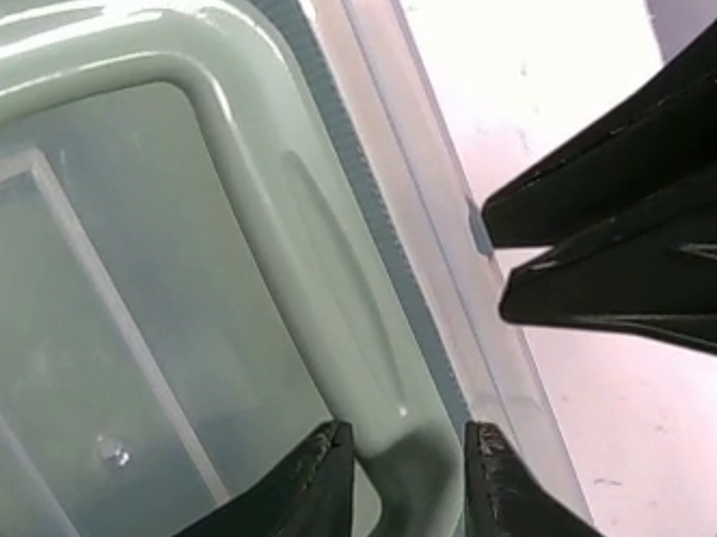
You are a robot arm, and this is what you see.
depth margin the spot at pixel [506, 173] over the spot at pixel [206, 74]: 14.6 inches
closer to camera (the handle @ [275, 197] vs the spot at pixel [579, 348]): the handle @ [275, 197]
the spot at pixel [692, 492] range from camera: 24.7 inches
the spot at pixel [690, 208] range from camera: 6.1 inches
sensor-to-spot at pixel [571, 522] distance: 3.6 inches
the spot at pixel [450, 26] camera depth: 19.1 inches
